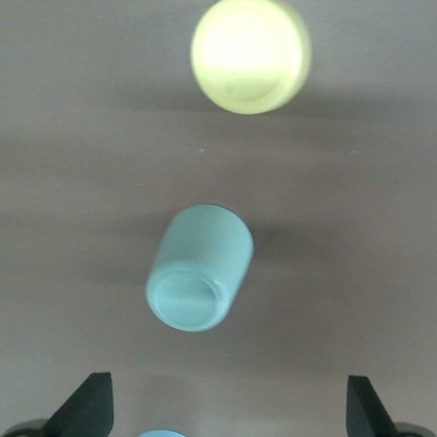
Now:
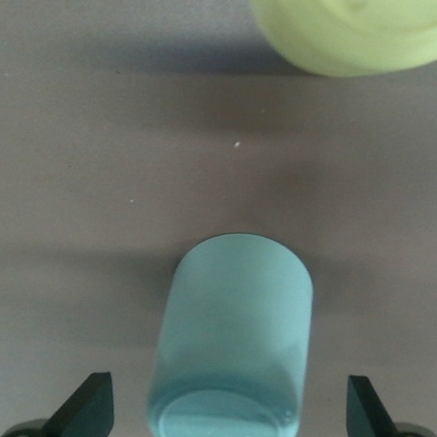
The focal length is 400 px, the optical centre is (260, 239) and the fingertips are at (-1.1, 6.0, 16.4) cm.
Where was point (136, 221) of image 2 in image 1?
[141, 196]
